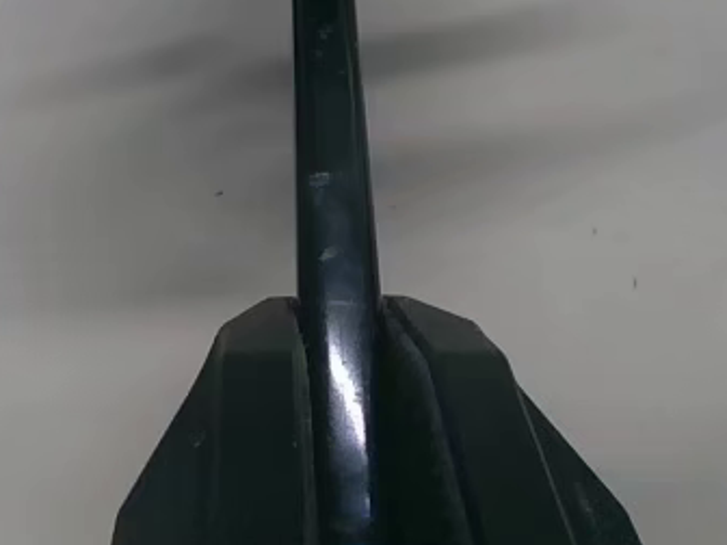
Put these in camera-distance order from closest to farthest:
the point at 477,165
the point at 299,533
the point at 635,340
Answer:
1. the point at 299,533
2. the point at 635,340
3. the point at 477,165

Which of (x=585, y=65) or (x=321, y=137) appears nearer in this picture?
(x=321, y=137)

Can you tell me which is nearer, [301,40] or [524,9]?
[301,40]

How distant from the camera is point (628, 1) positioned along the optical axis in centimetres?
20.0

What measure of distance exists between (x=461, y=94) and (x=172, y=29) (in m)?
0.10

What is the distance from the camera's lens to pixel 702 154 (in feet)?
0.58

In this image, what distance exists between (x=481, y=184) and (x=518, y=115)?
0.02 meters

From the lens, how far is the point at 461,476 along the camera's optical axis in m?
0.07

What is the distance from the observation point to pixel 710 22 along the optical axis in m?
0.19

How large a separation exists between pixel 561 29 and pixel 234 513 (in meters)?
0.17

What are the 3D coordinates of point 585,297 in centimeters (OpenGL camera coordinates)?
(4.1, -0.5, -16.8)

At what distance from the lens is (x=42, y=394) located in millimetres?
201

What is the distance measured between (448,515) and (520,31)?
161 mm

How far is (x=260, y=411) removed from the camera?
0.07 metres

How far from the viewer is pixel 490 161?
7.51 inches

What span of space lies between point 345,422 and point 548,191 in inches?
4.24

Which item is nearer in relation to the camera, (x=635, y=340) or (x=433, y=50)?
(x=635, y=340)

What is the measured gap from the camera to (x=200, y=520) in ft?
0.21

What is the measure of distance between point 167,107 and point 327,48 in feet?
0.44

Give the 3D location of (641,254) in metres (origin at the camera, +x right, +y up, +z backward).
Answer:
(0.052, 0.004, -0.169)

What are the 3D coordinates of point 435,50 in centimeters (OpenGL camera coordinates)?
(1.7, 5.4, -21.1)

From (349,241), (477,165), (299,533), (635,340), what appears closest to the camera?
(299,533)

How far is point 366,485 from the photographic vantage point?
0.08 meters
